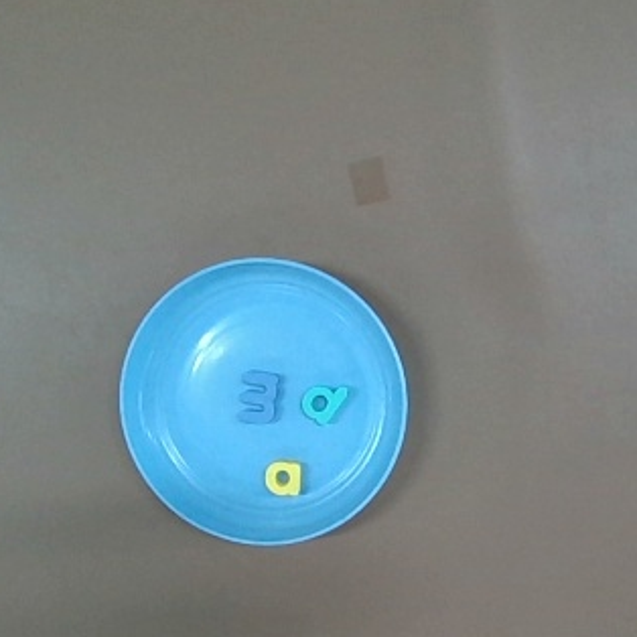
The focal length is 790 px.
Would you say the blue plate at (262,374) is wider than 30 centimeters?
no
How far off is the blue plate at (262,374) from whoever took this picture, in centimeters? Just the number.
55.5
